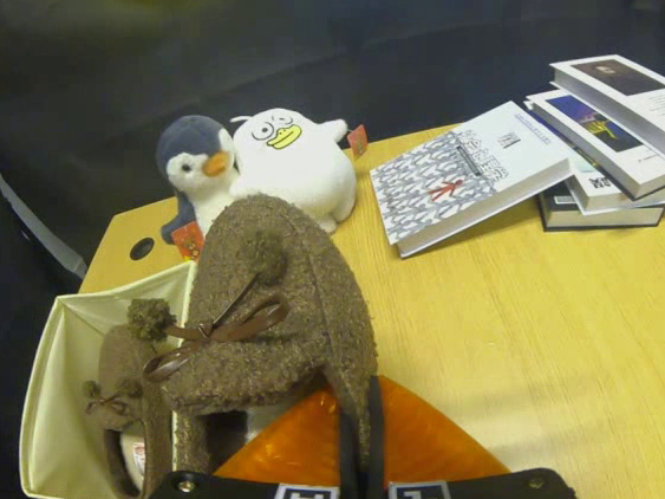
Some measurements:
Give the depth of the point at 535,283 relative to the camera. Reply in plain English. Looks like 0.376 m.
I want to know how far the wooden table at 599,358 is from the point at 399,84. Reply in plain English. roughly 0.612 m
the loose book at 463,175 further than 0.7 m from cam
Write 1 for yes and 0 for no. 0
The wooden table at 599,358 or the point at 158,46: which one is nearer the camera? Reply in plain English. The wooden table at 599,358, it seems.
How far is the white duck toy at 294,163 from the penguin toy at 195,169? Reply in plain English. 0.119 m
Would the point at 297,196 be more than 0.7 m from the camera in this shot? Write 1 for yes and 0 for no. 0
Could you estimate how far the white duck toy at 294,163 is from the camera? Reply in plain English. 0.443 m, roughly.
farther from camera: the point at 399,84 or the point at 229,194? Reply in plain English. The point at 399,84, by depth.
